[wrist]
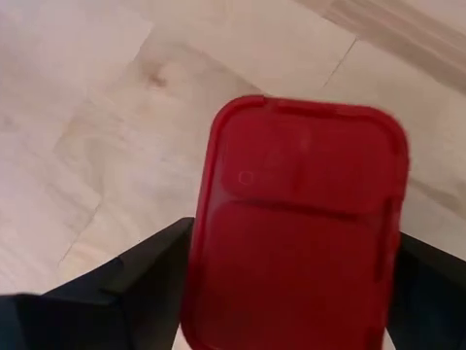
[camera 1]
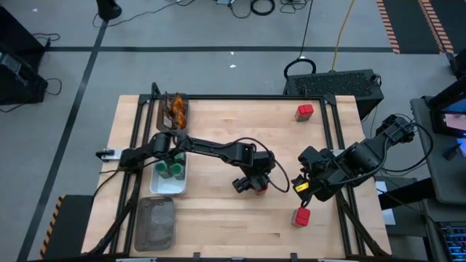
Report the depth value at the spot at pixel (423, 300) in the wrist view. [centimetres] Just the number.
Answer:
7.1
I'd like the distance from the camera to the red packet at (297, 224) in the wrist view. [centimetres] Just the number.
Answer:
7.6
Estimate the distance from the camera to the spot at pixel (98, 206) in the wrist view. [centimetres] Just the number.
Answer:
17.4
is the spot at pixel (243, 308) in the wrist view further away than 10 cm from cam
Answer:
No.
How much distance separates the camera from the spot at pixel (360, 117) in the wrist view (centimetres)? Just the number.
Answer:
7.5
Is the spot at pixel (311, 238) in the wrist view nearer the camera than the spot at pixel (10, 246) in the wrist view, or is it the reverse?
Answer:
spot at pixel (311, 238) in the wrist view
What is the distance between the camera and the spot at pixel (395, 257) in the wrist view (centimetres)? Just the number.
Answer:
7.4
